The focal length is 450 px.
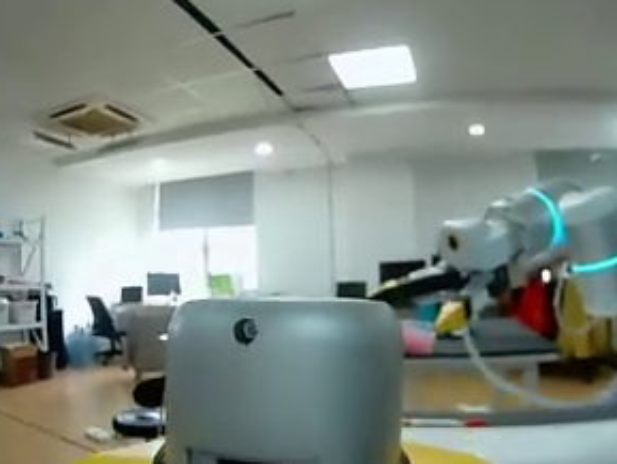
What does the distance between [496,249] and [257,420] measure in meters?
0.562

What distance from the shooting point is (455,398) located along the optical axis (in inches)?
124.90

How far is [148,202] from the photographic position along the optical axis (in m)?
5.819

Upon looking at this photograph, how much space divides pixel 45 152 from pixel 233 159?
7.636 ft

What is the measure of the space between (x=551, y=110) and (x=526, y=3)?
1704 millimetres

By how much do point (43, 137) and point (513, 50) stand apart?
14.841 ft

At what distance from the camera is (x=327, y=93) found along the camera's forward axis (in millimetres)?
3860

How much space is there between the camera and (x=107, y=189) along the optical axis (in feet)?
18.744

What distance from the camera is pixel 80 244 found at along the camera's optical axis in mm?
5222

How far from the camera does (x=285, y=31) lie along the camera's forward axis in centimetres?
280.0

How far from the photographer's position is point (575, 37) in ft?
8.656

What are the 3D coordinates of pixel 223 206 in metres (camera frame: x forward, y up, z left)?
(5.561, 0.322, 1.059)

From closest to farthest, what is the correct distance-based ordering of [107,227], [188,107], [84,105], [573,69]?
[573,69], [84,105], [188,107], [107,227]

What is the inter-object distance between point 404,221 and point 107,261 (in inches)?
151.21

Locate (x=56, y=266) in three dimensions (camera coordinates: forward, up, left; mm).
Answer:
(4866, -389, 3042)

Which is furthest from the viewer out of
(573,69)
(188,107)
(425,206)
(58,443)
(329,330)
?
(425,206)

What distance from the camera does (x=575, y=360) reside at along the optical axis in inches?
152.67

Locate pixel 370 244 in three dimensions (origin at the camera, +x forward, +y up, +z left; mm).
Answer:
(5155, -145, -709)

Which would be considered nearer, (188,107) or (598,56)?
(598,56)

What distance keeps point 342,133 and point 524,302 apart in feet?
7.998

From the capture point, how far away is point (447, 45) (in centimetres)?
298.4

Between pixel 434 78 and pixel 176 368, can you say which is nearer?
pixel 176 368

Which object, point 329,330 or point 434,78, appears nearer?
point 329,330
